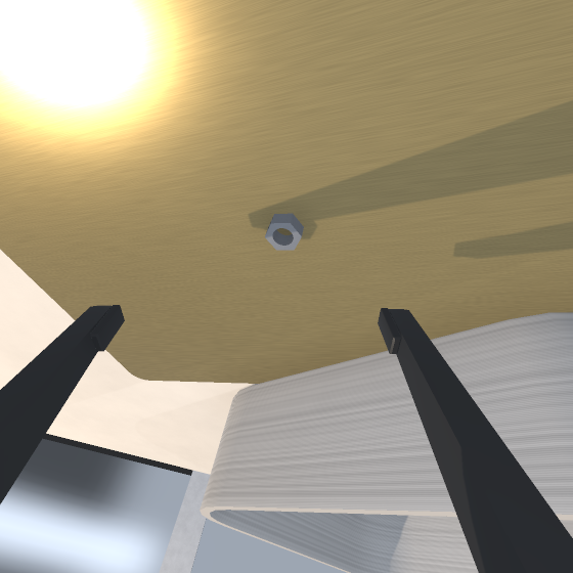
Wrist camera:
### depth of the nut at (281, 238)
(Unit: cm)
13.3

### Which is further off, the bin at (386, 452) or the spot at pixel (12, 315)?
spot at pixel (12, 315)

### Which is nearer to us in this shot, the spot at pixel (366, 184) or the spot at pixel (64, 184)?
spot at pixel (366, 184)

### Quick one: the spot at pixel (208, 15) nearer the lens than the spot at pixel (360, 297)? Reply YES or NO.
YES

